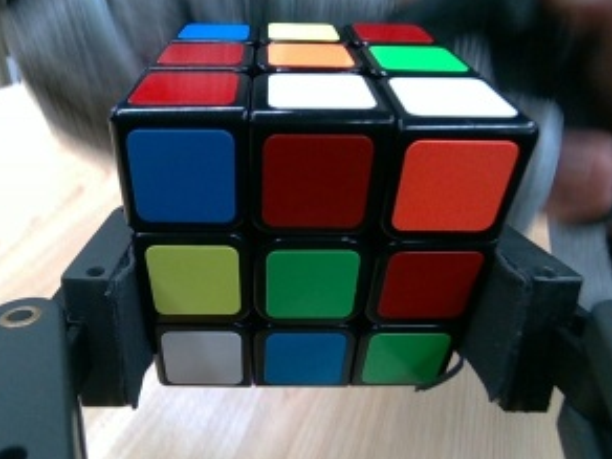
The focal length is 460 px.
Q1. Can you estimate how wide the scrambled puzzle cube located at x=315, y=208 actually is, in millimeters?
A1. 65 mm.

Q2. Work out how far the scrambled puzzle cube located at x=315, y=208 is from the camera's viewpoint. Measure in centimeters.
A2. 7.7 cm.

